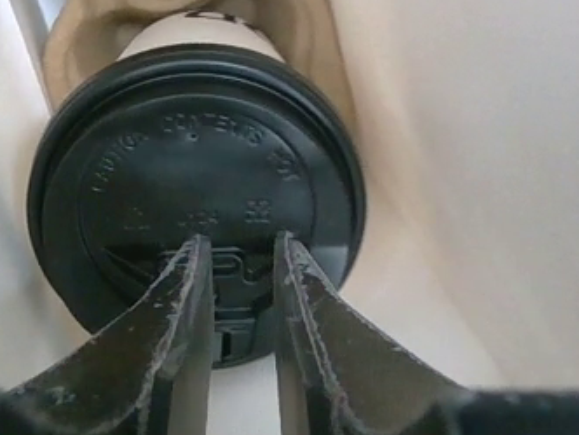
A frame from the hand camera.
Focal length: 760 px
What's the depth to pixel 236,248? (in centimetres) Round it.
Close to 17 cm.
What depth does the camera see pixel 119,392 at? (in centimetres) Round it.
The camera is 8 cm from pixel 119,392.
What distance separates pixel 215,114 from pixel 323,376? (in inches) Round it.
Close to 4 in.
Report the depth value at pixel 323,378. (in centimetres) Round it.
Depth: 8 cm.
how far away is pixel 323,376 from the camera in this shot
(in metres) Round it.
It's 0.08 m away.
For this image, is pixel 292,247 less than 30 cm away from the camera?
yes
